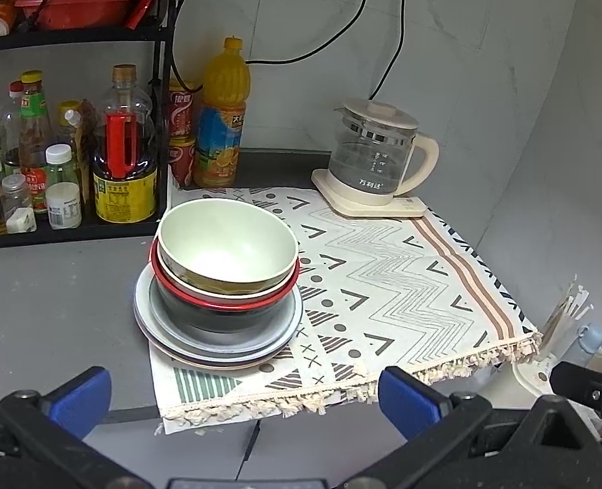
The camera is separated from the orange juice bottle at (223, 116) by 68 cm.
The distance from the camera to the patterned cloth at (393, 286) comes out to 66 cm.
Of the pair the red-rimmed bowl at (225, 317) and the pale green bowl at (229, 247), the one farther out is the pale green bowl.
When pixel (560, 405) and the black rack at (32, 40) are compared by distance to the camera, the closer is pixel (560, 405).
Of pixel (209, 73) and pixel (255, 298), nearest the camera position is pixel (255, 298).
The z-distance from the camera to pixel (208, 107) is 68 cm.
